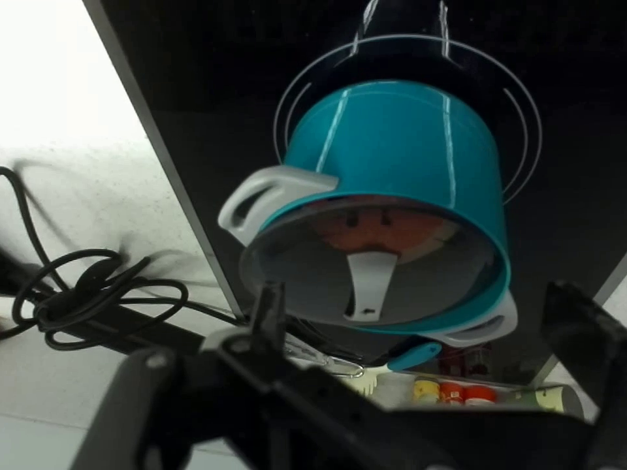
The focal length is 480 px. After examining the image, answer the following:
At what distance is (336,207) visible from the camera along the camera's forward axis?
0.176 m

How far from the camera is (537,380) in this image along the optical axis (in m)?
0.463

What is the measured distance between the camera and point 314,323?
45.5 centimetres

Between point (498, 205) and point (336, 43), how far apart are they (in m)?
0.102

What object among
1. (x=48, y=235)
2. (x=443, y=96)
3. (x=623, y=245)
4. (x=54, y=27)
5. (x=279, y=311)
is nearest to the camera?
(x=279, y=311)

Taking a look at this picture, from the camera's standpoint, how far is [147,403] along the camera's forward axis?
9.5cm

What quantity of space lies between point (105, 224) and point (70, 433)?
32.2 cm

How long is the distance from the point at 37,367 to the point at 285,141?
542 millimetres

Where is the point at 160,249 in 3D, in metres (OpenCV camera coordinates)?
(-0.129, 0.012, 0.404)

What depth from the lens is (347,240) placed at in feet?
0.631

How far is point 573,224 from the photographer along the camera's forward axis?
0.919 feet

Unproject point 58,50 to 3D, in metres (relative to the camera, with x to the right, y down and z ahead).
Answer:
(-0.135, -0.098, 0.257)

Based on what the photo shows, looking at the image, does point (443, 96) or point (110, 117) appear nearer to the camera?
point (443, 96)

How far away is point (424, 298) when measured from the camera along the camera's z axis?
21.8 cm

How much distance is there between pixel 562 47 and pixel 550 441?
0.566 feet

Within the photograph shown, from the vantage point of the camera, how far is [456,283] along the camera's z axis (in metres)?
0.210

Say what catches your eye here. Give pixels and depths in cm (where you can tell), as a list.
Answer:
- grey strap handle [370,288]: 19.8 cm
- glass lid [304,280]

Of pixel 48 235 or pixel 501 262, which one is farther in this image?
pixel 48 235
